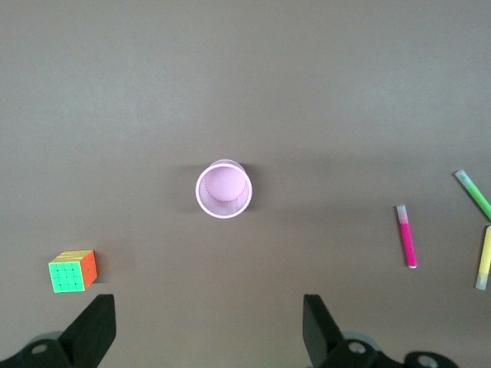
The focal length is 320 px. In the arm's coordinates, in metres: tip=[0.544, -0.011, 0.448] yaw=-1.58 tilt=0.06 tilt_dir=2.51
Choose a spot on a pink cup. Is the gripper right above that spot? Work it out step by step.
Pink cup: pixel (224, 188)
Where the gripper would land: (232, 195)
Gap right in the image ≈ -0.015 m
Gap up in the image ≈ 0.014 m
Image right, in the arm's axes = (cos(yaw), sin(yaw)) = (cos(-1.58), sin(-1.58)) = (-0.009, -1.000)
Image up, in the arm's axes = (-sin(yaw), cos(yaw)) = (1.000, -0.009)
Move = gap right · image right + gap up · image up = -0.015 · (-0.009, -1.000) + 0.014 · (1.000, -0.009) = (0.014, 0.015) m
Target = tip + move = (0.544, -0.011) + (0.014, 0.015) = (0.558, 0.004) m
Length of the move = √(0.014² + 0.015²) = 0.021 m
Lined up (within 0.02 m)? 0.021 ≥ 0.02, so no
